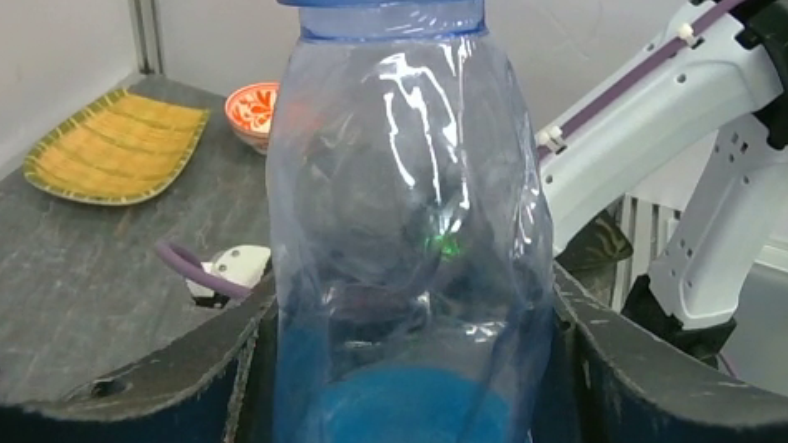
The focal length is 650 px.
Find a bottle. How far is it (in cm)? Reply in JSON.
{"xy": [410, 211], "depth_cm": 8.6}
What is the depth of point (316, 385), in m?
0.091
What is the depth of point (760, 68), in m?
0.356
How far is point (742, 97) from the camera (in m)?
0.370
